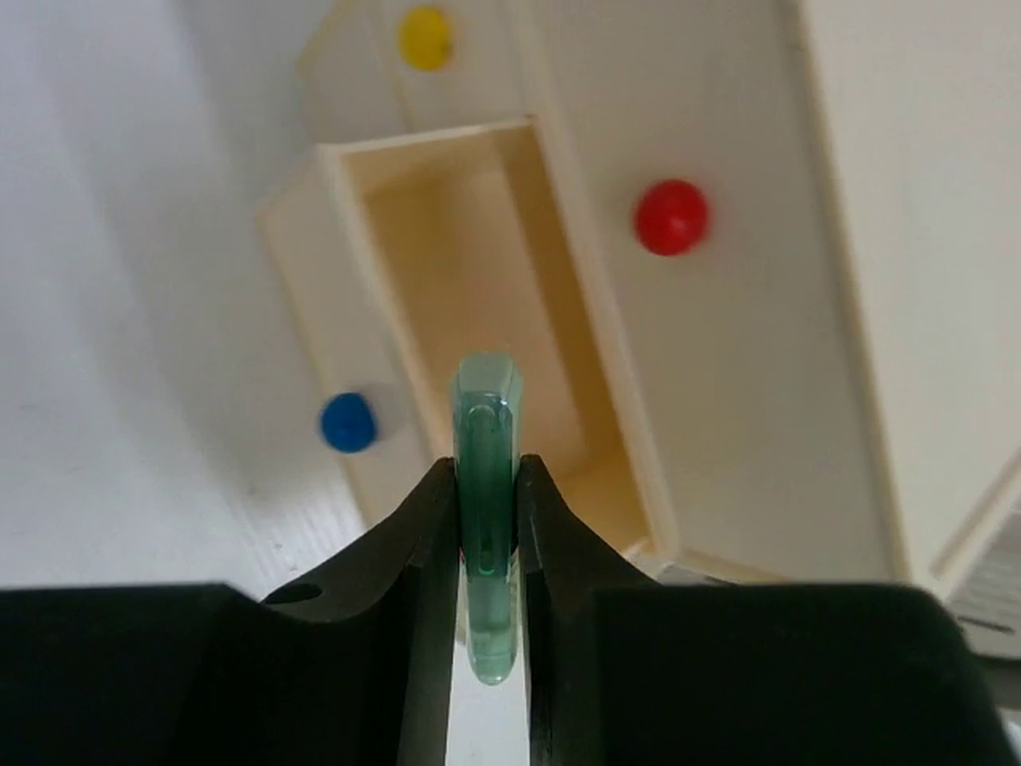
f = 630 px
**Question:** If the image's left-right axis were reversed, which side of the yellow round knob at 423,39 would the red round knob at 672,214 be on: right or left?
(1) left (2) right
**Answer:** 1

**Question:** Poking the blue round knob at 345,422 so it drifts away from the red round knob at 672,214: right or left side, as the camera sees it?
(1) right (2) left
**Answer:** 1

